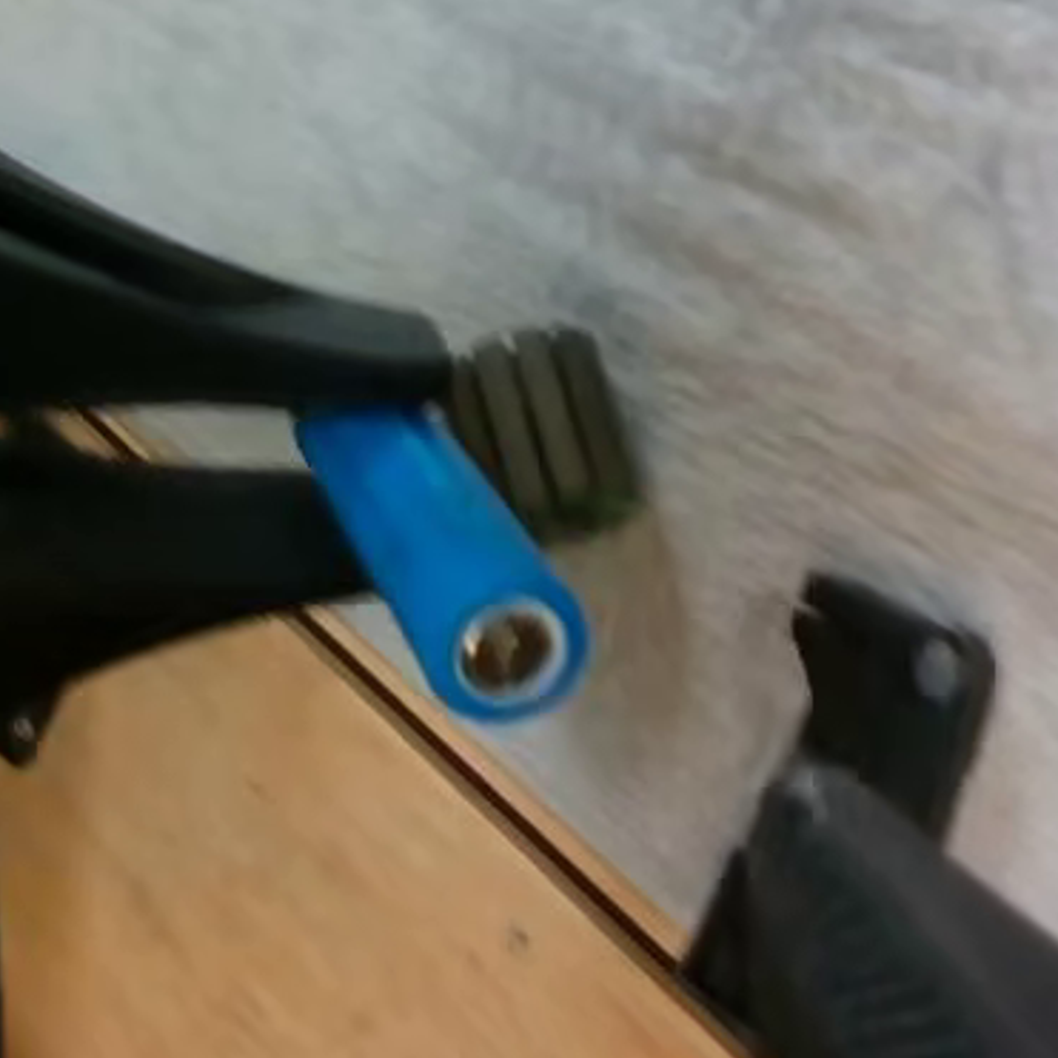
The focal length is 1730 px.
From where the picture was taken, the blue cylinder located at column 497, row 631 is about 0.18 meters away.
